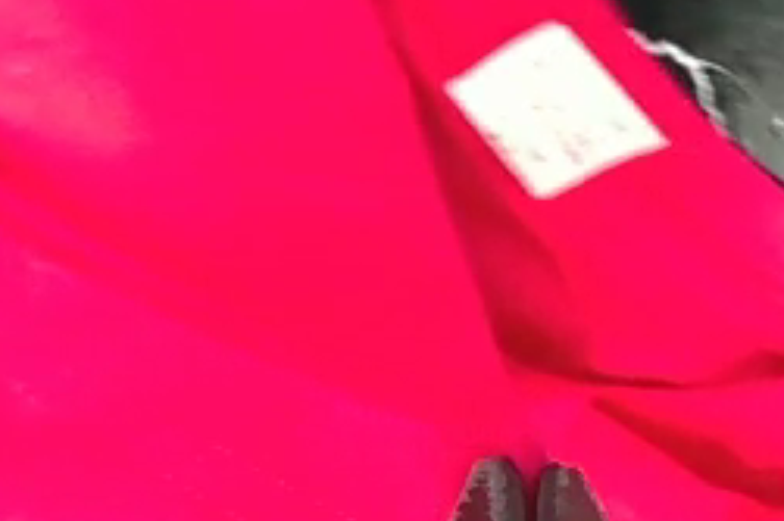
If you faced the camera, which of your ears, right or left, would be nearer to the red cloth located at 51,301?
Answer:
right
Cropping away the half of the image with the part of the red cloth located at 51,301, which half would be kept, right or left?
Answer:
right
